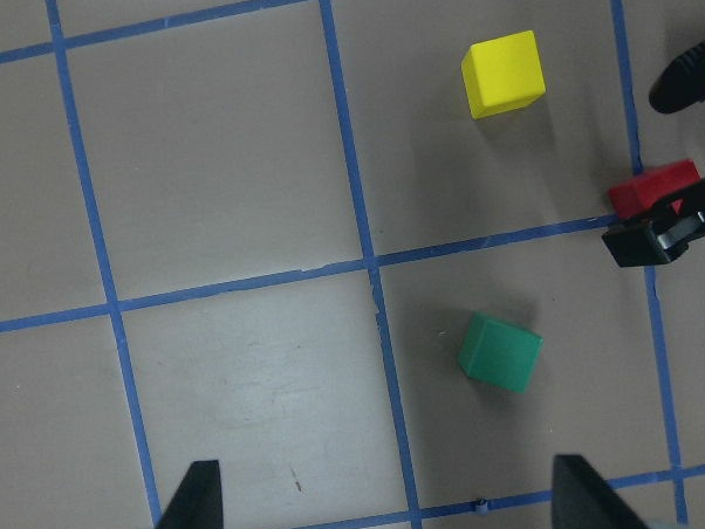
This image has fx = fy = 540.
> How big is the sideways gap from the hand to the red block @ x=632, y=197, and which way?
22 cm to the right
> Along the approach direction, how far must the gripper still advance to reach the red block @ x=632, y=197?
28 cm
